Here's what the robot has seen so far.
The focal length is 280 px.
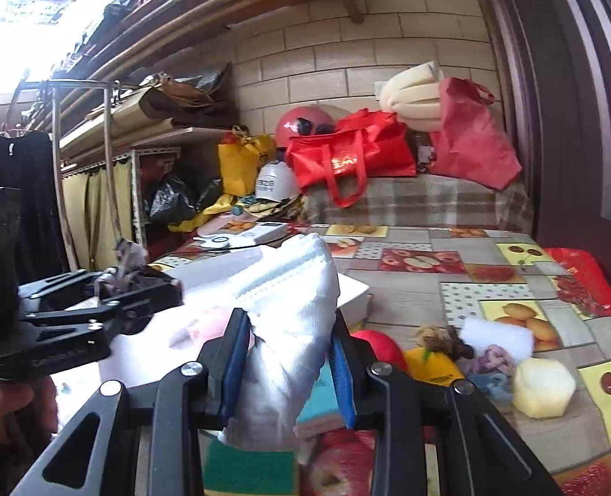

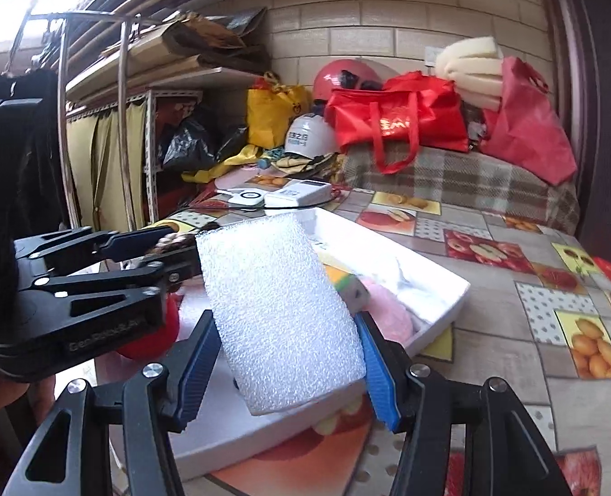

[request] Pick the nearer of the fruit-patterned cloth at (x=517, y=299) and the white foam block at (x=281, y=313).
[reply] The white foam block
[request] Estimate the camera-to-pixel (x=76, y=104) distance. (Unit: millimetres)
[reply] ~1010mm
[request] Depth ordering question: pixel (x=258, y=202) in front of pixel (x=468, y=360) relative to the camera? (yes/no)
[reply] No
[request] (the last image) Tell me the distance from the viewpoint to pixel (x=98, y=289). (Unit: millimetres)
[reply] ~94mm
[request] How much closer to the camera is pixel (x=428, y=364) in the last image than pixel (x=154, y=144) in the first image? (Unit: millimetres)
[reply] 764mm
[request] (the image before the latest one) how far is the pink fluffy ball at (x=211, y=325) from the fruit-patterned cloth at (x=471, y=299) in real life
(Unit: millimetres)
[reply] ~318mm
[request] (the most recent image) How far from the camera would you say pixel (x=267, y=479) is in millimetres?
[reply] ~110mm
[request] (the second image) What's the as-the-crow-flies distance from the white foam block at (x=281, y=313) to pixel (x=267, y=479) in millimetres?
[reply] ~99mm
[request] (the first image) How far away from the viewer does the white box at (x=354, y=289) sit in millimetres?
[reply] ~314mm
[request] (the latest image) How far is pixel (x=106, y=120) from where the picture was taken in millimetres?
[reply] ~923mm
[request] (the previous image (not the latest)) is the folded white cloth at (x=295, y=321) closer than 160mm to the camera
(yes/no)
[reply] Yes
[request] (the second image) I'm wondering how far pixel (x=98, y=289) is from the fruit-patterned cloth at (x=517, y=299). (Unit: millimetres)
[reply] ~372mm
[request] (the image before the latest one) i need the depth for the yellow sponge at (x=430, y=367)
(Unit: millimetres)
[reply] ~190mm
